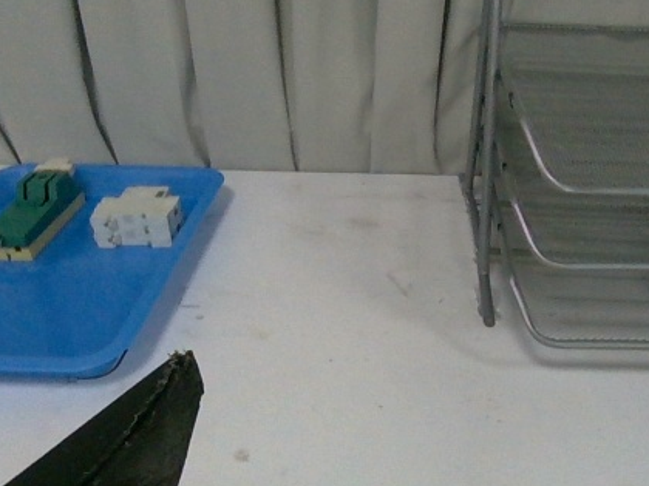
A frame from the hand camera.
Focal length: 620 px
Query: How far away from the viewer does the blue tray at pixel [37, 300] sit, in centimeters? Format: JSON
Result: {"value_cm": 57}
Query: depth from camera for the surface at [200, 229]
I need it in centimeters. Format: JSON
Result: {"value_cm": 67}
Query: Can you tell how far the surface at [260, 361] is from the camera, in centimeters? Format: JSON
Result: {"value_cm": 49}
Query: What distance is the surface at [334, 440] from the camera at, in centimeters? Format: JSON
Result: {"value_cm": 42}
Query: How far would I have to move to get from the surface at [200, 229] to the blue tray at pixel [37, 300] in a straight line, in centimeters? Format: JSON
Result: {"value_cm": 17}
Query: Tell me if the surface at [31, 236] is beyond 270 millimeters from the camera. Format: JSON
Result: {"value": true}
